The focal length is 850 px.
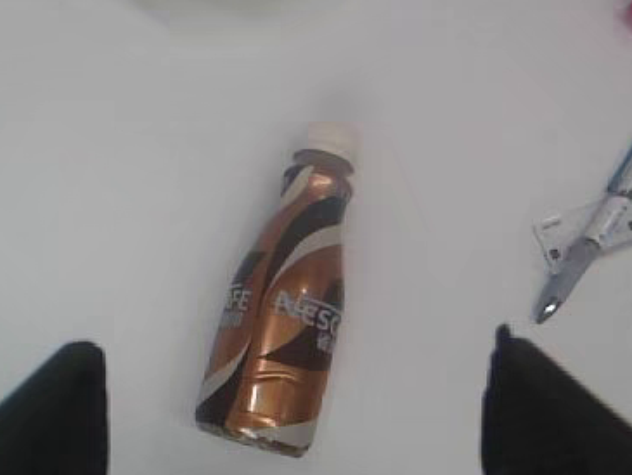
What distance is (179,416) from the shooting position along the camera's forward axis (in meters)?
0.434

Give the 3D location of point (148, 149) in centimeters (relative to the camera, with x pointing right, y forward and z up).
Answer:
(-9.1, 45.8, 4.7)

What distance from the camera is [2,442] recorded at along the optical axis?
9.0 cm

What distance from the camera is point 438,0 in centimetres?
50.4

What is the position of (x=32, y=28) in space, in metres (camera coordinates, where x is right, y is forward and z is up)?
(-0.157, 0.461, 0.115)

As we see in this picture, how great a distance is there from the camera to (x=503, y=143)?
1.613 ft

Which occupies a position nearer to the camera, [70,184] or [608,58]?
[70,184]

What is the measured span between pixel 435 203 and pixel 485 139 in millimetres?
50

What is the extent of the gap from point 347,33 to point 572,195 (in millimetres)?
158

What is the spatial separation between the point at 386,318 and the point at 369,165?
85mm

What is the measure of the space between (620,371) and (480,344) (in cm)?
7.8

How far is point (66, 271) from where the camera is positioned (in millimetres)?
439

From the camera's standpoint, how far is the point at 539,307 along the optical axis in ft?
1.558

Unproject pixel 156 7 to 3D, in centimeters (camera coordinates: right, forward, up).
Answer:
(-9.1, 47.5, 13.1)

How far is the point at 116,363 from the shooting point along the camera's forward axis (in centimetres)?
43.4

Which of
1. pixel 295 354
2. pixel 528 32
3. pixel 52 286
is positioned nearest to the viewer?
pixel 295 354

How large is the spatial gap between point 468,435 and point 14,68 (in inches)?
12.25

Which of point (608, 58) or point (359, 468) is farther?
point (608, 58)

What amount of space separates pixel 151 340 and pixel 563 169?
251 millimetres

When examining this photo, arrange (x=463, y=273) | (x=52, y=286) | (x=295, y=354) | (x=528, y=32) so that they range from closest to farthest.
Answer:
(x=295, y=354) → (x=52, y=286) → (x=463, y=273) → (x=528, y=32)

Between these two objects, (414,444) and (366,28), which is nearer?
(414,444)

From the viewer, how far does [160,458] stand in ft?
1.408

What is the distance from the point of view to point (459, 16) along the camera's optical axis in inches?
19.82
